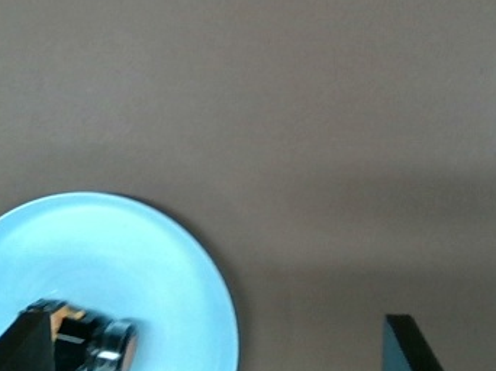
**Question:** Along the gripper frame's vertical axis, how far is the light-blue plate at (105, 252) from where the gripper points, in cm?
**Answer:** Down: 3 cm.

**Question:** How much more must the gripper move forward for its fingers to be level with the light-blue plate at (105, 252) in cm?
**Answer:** 19 cm.

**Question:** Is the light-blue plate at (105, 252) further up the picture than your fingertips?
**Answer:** Yes.

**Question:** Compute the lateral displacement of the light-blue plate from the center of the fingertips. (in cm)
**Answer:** Left: 8 cm.

